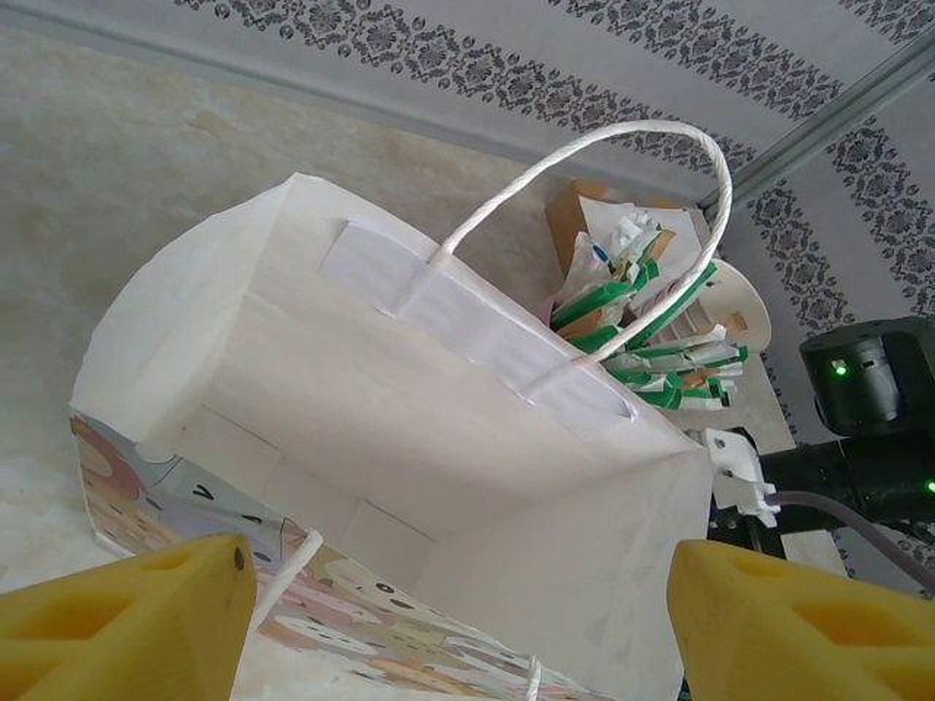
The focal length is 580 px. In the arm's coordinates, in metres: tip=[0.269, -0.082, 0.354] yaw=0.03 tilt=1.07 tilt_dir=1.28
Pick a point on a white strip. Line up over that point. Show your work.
White strip: pixel (294, 565)
Where the gripper would land: (180, 653)
Error right in the picture ≈ -0.011 m, after correcting for the viewing angle (in raw pixels, the point is right of the landing spot)
Error up in the picture ≈ 0.008 m
Picture right, in the arm's axes = (cos(yaw), sin(yaw)) = (cos(0.03), sin(0.03)) = (1.000, 0.030)
Picture up, in the arm's axes = (-sin(yaw), cos(yaw)) = (-0.030, 1.000)
Move = error right * picture right + error up * picture up = -0.011 * (1.000, 0.030) + 0.008 * (-0.030, 1.000) = (-0.011, 0.008) m
Goal = tip + move = (0.269, -0.082) + (-0.011, 0.008) = (0.258, -0.074) m
Distance to move = sqrt((-0.011)^2 + 0.008^2) = 0.014 m
Lined up before moving (within 0.02 m)? 0.014 < 0.02, so yes
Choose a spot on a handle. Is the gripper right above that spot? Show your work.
Handle: pixel (650, 124)
Where the gripper would land: (180, 653)
Error right in the picture ≈ 0.084 m
Error up in the picture ≈ 0.170 m
Picture right, in the arm's axes = (cos(yaw), sin(yaw)) = (cos(0.03), sin(0.03)) = (1.000, 0.030)
Picture up, in the arm's axes = (-sin(yaw), cos(yaw)) = (-0.030, 1.000)
Move = error right * picture right + error up * picture up = 0.084 * (1.000, 0.030) + 0.170 * (-0.030, 1.000) = (0.079, 0.173) m
Goal = tip + move = (0.269, -0.082) + (0.079, 0.173) = (0.348, 0.091) m
Distance to move = sqrt(0.079^2 + 0.173^2) = 0.190 m
Lined up (within 0.02 m)? 0.190 >= 0.02, so no
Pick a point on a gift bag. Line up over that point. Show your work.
Gift bag: pixel (462, 507)
Where the gripper would land: (180, 653)
Error right in the picture ≈ 0.149 m
Error up in the picture ≈ 0.094 m
Picture right, in the arm's axes = (cos(yaw), sin(yaw)) = (cos(0.03), sin(0.03)) = (1.000, 0.030)
Picture up, in the arm's axes = (-sin(yaw), cos(yaw)) = (-0.030, 1.000)
Move = error right * picture right + error up * picture up = 0.149 * (1.000, 0.030) + 0.094 * (-0.030, 1.000) = (0.146, 0.098) m
Goal = tip + move = (0.269, -0.082) + (0.146, 0.098) = (0.415, 0.016) m
Distance to move = sqrt(0.146^2 + 0.098^2) = 0.176 m
Lined up before moving (within 0.02 m)? 0.176 >= 0.02, so no
